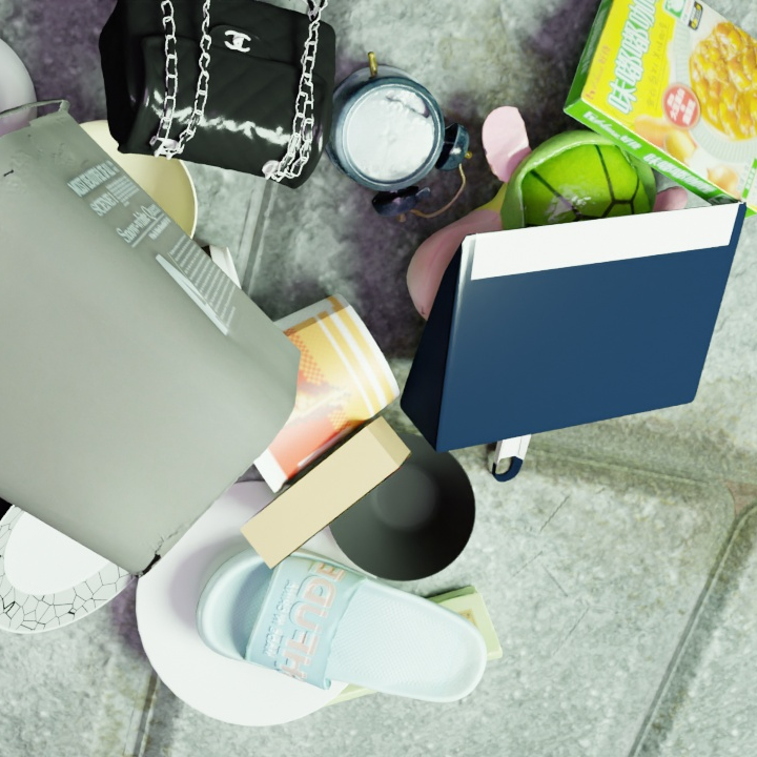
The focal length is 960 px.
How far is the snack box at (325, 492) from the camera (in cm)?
76.0
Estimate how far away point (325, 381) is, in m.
0.691
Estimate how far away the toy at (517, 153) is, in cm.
73.7
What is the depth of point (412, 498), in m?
0.795
